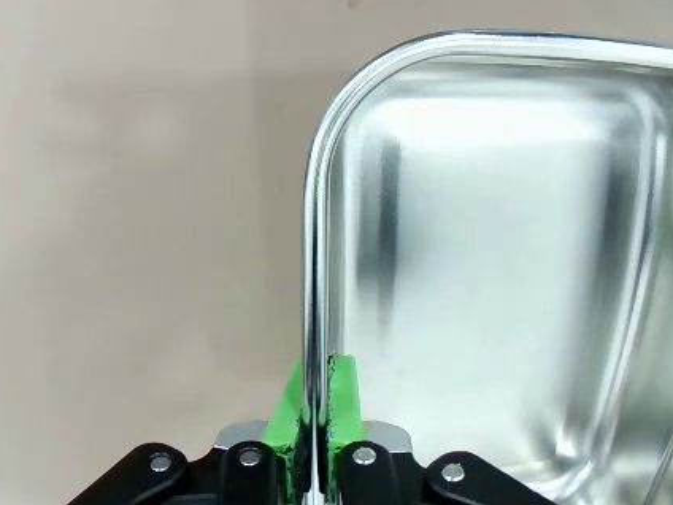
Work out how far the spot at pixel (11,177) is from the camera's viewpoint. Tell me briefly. 0.332 metres or so.
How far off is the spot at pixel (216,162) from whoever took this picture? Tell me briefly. 0.351 metres from the camera.
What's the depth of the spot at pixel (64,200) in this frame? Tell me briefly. Approximately 0.341 metres.
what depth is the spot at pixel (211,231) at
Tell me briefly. About 0.359 metres from the camera.
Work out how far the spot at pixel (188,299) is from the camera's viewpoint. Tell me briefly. About 0.366 metres.
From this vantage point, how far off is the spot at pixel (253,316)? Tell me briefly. It's about 0.374 metres away.
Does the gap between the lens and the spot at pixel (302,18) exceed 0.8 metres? no
